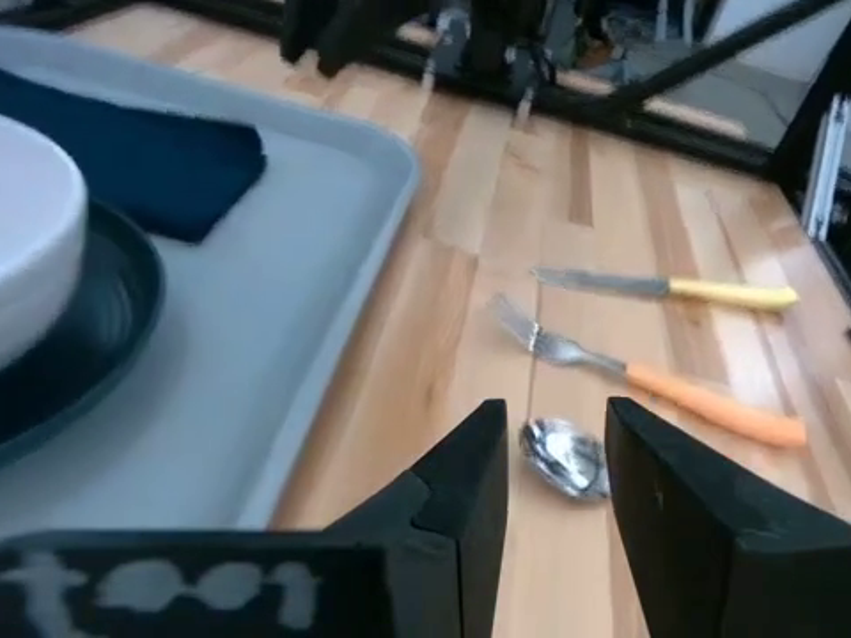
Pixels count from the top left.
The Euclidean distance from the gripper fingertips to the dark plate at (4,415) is 230 millimeters.
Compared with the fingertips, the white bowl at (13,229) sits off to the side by 207 millimeters to the left.
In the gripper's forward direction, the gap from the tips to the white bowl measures 126 millimeters.
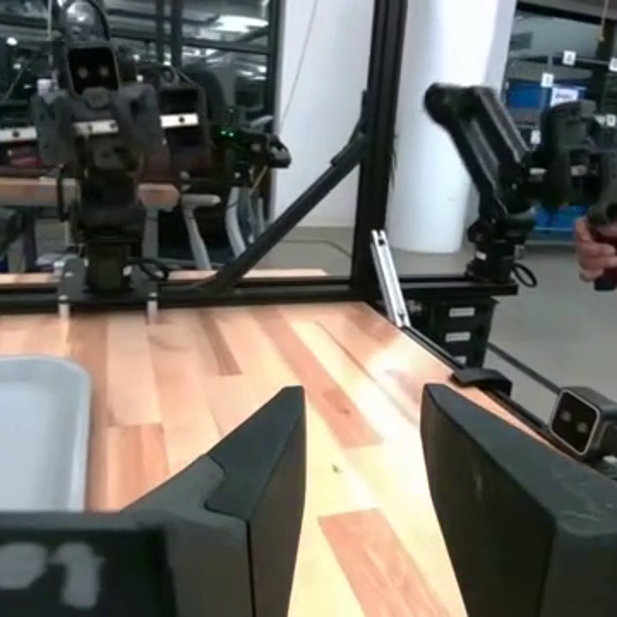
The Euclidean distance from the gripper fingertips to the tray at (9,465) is 383 millimeters.
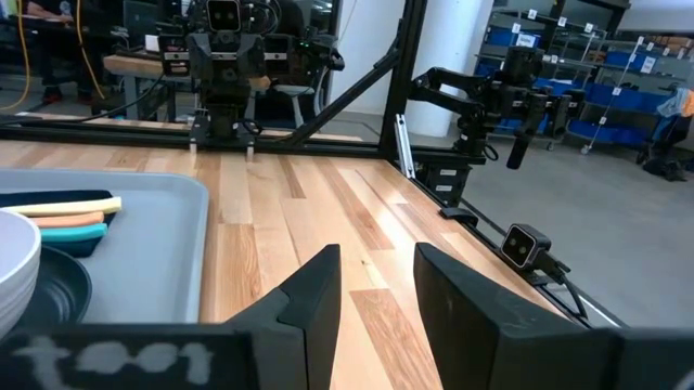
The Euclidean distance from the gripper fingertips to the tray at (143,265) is 329 millimeters.
